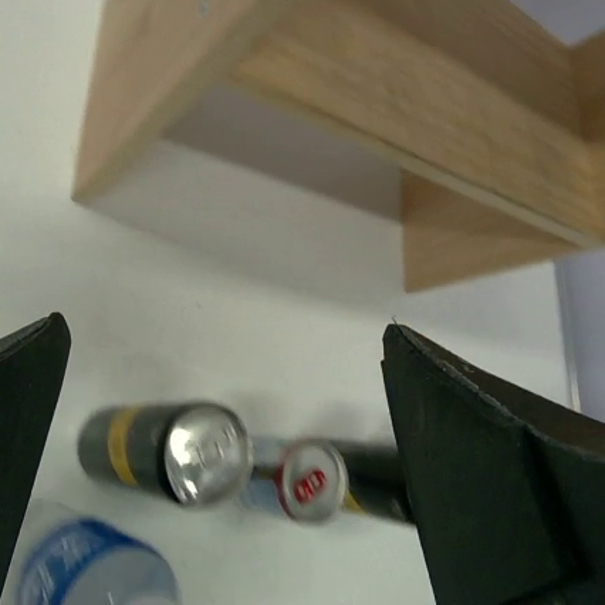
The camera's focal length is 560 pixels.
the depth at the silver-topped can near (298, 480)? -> 0.343 metres.
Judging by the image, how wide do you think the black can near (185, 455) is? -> 0.050 metres.
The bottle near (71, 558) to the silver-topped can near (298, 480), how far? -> 0.145 metres.
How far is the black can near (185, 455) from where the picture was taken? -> 0.292 metres.
